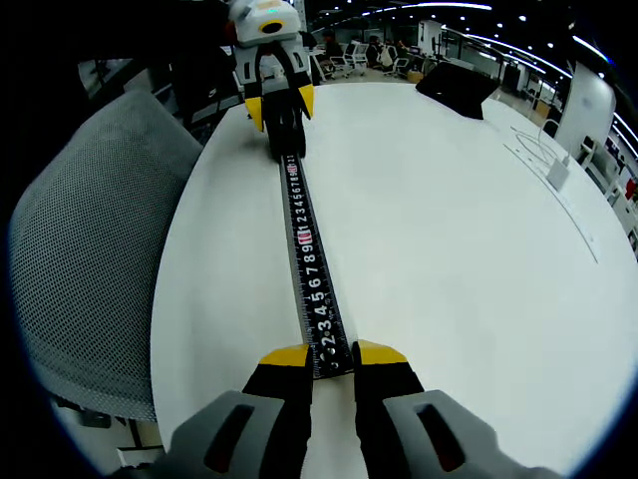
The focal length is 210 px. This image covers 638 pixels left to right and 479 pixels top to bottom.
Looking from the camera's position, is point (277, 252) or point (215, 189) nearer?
point (277, 252)

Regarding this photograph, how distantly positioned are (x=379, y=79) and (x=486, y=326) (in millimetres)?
4366

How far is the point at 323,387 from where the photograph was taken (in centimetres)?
11.1

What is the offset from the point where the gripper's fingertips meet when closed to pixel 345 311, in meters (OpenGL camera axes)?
(0.008, 0.016, -0.015)

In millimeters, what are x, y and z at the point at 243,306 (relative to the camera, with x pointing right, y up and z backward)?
(-64, -47, -148)

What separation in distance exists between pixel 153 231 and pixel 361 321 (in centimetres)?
27.2

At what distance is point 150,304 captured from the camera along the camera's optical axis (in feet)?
0.55

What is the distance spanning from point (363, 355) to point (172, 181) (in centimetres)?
34.5

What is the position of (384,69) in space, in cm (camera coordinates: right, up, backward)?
(124.5, 386.3, -334.3)

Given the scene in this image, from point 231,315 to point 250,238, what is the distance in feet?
0.24

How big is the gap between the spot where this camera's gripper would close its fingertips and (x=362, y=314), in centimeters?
2.7

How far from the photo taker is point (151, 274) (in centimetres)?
18.8

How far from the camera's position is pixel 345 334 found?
12.9 cm

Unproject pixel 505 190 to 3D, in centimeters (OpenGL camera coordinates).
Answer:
(24.1, 7.4, -20.3)

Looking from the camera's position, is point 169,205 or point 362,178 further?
point 169,205

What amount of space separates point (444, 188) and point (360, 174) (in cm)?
9.7

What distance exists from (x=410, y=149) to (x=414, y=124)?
10.4cm

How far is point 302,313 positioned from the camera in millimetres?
135

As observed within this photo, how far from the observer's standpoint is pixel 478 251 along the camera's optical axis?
157 millimetres

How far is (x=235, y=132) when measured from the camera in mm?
345

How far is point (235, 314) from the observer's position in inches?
5.66

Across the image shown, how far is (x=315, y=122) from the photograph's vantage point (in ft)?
1.06

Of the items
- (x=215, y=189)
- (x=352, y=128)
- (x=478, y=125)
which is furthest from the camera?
(x=478, y=125)

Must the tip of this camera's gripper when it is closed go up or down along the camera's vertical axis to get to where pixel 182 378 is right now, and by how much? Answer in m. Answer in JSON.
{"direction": "down", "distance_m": 0.043}

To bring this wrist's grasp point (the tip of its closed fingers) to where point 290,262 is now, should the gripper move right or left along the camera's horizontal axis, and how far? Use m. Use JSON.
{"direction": "left", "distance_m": 0.033}

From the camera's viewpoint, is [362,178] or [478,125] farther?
[478,125]

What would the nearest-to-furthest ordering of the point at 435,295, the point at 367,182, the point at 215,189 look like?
the point at 435,295 → the point at 367,182 → the point at 215,189
